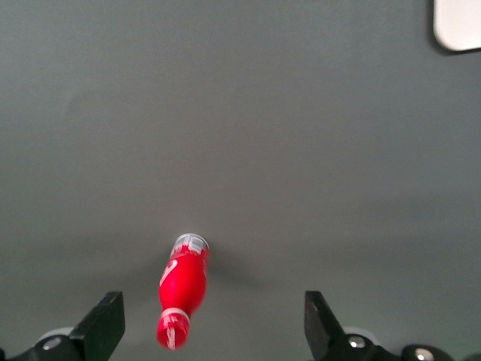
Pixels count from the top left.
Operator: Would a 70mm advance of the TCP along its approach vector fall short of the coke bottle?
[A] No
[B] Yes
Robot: B
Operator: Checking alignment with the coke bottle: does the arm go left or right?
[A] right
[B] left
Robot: B
